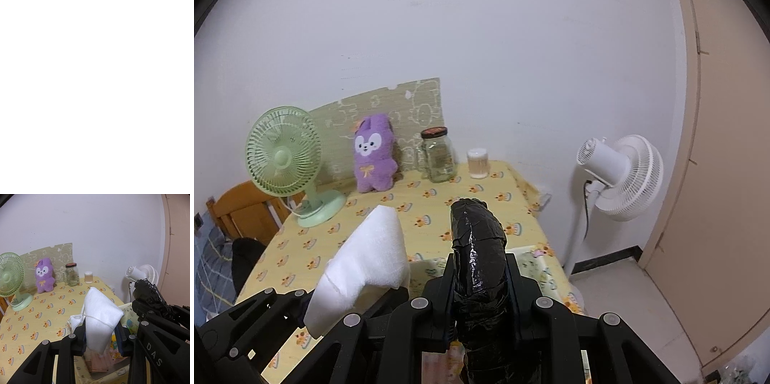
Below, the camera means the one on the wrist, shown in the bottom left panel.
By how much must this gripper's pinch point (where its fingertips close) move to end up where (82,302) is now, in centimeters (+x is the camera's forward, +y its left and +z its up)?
(29.5, 6.8, -2.0)

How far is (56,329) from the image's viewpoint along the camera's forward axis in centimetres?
28.6

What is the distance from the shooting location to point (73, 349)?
0.062 m

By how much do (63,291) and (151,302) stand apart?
508mm

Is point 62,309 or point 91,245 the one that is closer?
point 62,309

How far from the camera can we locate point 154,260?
0.868 meters

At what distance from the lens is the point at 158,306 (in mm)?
87

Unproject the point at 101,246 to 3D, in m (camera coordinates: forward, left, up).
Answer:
(0.634, -0.045, 0.329)

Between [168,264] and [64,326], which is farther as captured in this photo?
[168,264]

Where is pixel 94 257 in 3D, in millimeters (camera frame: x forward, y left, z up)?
(662, 4, 239)

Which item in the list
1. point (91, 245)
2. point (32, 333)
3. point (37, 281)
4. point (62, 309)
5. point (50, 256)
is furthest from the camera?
point (91, 245)

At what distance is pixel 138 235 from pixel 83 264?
0.588m

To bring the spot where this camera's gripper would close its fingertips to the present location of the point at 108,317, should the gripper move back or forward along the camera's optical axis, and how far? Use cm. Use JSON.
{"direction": "back", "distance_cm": 3.6}

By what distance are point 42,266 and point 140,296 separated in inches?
22.93

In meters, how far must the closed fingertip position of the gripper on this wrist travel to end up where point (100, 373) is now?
0.160

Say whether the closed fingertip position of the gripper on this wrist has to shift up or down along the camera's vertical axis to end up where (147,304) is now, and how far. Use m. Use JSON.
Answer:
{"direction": "up", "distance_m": 0.027}

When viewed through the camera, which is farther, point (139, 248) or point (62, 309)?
point (139, 248)

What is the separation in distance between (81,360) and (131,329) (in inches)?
7.12

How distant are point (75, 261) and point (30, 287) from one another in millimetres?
409

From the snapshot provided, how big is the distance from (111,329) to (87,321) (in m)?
0.026

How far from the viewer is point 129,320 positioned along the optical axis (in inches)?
9.93

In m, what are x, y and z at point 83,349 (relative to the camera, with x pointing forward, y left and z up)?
(0.066, 0.011, -0.053)

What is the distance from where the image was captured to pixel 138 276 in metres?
0.641

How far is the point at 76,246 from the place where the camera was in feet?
1.902

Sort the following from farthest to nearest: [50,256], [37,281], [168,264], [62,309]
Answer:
[168,264], [50,256], [37,281], [62,309]

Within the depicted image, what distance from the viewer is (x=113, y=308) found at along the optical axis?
0.316 feet

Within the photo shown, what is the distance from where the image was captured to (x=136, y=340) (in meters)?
0.063
